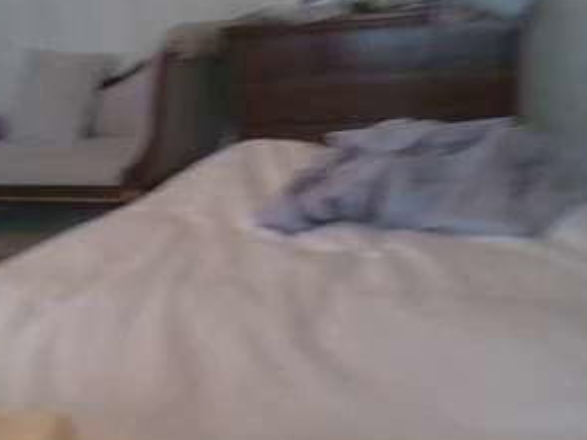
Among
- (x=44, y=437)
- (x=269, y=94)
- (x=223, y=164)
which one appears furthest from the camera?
(x=269, y=94)

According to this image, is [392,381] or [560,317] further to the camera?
[560,317]

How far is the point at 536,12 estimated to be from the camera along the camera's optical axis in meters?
3.35

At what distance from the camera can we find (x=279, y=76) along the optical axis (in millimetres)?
3246

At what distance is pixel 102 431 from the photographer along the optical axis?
0.60 meters

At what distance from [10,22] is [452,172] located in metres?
3.53

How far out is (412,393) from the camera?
0.65 meters

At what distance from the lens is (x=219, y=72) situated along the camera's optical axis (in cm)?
355.5

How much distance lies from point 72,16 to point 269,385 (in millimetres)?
3674

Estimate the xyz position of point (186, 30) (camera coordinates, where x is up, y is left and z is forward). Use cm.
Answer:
(72.9, 42.1, 310.9)

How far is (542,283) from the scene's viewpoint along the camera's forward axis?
88.1 centimetres

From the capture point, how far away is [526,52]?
3.39 m

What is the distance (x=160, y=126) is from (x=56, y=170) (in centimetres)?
56.1

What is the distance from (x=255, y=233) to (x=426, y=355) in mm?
478

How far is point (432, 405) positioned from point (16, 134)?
3669 mm

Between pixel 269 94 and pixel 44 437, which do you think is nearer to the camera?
pixel 44 437

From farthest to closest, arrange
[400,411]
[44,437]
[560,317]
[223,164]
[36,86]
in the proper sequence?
[36,86], [223,164], [560,317], [400,411], [44,437]

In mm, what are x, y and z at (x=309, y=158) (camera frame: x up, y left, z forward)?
(125, -31, 1662)

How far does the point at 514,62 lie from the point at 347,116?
64.1 cm

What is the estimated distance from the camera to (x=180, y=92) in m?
3.24

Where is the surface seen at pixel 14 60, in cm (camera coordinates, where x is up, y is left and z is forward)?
(84.7, 148.3, 415.8)

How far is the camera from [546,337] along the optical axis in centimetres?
73.0

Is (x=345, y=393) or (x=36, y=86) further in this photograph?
(x=36, y=86)
